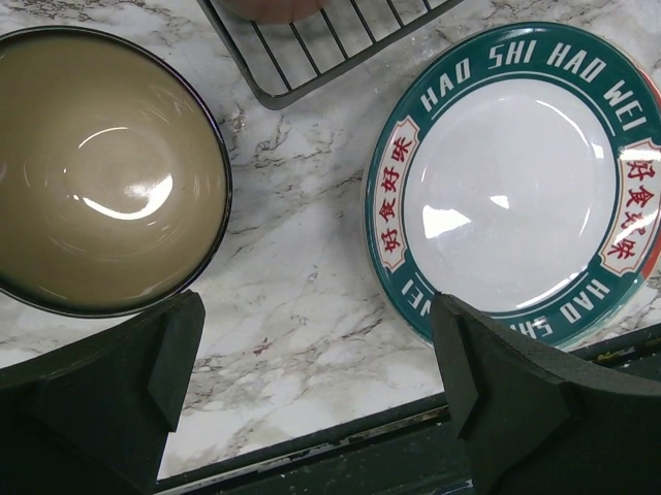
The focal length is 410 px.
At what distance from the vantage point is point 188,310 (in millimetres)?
137

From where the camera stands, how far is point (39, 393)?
69 mm

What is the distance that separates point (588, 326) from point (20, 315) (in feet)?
1.193

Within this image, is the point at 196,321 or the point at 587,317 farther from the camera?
the point at 587,317

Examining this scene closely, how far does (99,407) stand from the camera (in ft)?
0.283

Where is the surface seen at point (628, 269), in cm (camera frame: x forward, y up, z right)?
(26.8, -1.1, 19.7)

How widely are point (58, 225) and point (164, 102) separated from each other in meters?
0.085

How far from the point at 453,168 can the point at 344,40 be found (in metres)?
0.101

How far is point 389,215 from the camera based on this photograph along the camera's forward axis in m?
0.238

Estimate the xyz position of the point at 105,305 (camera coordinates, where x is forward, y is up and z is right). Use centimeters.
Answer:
(18.9, -2.5, -10.7)

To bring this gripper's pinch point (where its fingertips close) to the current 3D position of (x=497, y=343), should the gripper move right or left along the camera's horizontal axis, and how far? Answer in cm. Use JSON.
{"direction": "right", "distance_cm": 4.5}

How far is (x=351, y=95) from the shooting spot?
24.7 centimetres

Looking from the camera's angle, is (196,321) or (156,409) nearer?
(156,409)

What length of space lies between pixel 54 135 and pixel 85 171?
0.080 ft

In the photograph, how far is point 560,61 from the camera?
9.20 inches

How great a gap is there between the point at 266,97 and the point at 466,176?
0.426 ft

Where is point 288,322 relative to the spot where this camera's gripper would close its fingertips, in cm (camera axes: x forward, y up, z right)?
(12.3, -2.8, -2.4)

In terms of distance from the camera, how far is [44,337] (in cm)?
24.9

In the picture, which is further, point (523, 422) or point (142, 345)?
point (142, 345)

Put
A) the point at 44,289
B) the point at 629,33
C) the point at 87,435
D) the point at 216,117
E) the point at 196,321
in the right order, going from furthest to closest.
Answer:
the point at 629,33 > the point at 216,117 > the point at 44,289 > the point at 196,321 > the point at 87,435

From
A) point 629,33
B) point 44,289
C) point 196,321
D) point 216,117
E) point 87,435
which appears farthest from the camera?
point 629,33

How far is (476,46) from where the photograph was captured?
218 mm

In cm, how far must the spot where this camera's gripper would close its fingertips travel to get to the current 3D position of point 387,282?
9.6

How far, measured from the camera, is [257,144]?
245mm

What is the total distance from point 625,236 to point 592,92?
98 millimetres

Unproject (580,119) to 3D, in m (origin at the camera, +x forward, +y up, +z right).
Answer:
(0.252, 0.084, 0.155)

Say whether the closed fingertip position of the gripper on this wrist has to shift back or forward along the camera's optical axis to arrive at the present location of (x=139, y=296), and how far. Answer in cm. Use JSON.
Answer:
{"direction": "forward", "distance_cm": 4.4}
